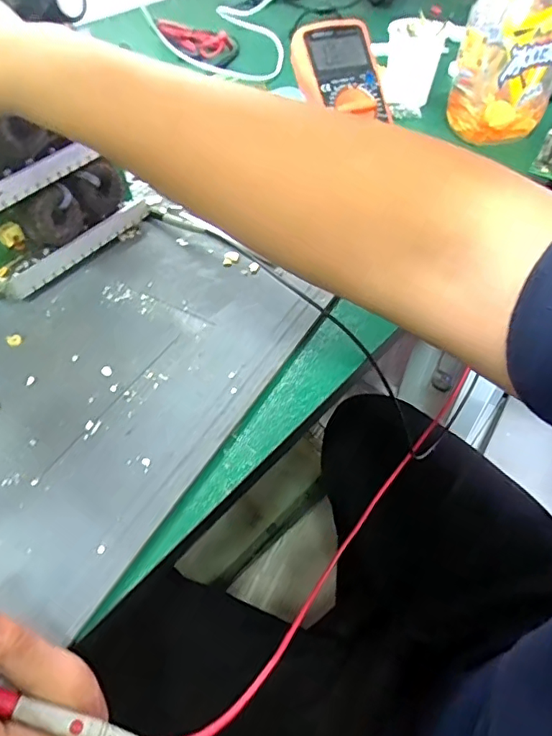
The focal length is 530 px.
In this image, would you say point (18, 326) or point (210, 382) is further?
point (18, 326)

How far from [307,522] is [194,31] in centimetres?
90.6

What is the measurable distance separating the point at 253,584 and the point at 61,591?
89.1 cm

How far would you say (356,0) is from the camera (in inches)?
41.93

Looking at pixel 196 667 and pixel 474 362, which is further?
pixel 196 667

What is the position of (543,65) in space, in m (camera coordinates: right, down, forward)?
(0.287, -0.326, 0.566)

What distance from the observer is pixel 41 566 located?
0.969 ft

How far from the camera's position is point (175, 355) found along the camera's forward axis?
1.323ft

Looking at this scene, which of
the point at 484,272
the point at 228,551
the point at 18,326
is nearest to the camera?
the point at 484,272

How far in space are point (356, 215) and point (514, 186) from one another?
0.073 meters

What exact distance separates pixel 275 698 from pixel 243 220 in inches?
14.79

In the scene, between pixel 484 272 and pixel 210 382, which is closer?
pixel 484 272

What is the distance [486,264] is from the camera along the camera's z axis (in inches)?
9.03

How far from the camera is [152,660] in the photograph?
1.500 feet

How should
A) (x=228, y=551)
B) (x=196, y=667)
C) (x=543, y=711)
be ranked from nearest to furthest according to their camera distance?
(x=543, y=711)
(x=196, y=667)
(x=228, y=551)

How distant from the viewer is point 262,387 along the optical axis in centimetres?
38.2

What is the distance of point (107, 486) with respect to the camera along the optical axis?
32.9 centimetres

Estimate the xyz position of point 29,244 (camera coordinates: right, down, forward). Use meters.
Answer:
(-0.207, -0.104, 0.442)

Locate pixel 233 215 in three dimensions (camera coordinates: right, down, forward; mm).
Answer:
(-22, -79, 272)

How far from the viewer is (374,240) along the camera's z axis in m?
0.249

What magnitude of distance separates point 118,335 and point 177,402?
0.084m

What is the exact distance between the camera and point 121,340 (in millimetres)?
411

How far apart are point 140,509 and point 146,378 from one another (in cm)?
10.5
